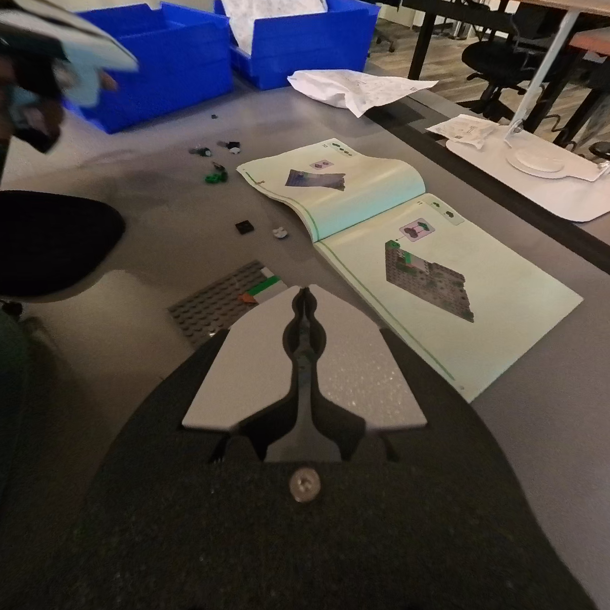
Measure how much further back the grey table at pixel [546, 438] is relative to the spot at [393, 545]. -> 5.3 in.
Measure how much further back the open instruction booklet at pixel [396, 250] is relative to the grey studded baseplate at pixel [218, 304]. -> 1.6 in.
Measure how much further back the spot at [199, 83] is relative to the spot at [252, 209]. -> 6.1 in.
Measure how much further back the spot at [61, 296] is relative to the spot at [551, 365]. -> 1.3 in.
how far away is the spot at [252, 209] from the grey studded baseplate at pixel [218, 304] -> 5.6 in.
